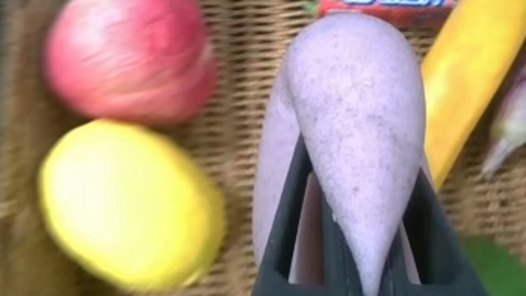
[request] How wide should I open the fingers to get around the yellow lemon at 130,200? Round it.
[reply] 8 cm.
[request] What's the distance from my viewpoint to the yellow lemon at 130,200? Round it.
[reply] 18 cm.
